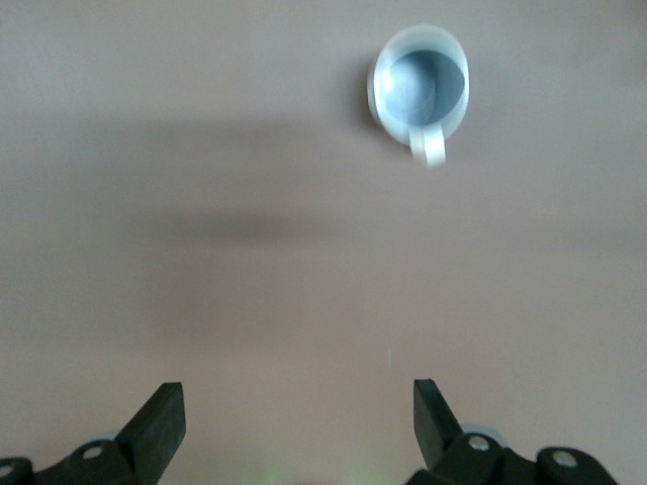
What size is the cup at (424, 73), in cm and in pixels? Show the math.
Real size ≈ 12.4 cm
Endpoints: (397, 139), (443, 30)
Size in pixels = √((443 − 397)² + (139 − 30)²) = 118 px
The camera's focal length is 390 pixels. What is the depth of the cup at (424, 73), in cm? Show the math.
Depth = focal length × real size ÷ size in pixels = 390 × 12.4 ÷ 118 = 41.0 cm
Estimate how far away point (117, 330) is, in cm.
53.2
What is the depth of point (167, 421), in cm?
13.4
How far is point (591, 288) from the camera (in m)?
0.502
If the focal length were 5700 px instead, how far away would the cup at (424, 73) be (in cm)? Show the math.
Depth = focal length × real size ÷ size in pixels = 5700 × 12.4 ÷ 118 = 599.0 cm
